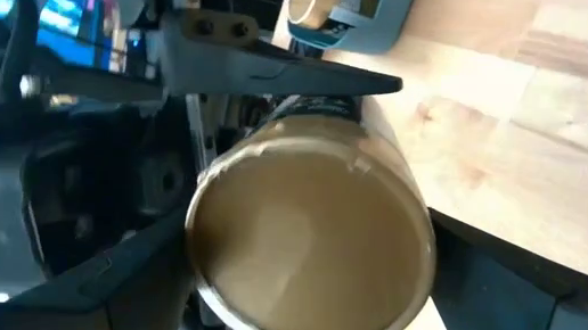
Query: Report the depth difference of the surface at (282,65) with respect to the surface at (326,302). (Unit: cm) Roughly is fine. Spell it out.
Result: Three centimetres.
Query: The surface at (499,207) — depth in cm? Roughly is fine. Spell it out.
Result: Thirty-two centimetres.
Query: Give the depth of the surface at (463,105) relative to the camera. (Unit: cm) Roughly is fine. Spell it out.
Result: Thirty-five centimetres.
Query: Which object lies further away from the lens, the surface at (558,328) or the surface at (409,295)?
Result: The surface at (409,295).
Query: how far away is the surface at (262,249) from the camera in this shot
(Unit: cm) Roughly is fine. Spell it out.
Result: Eight centimetres.
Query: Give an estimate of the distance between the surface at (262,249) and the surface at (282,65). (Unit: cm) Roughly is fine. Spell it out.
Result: Six centimetres.
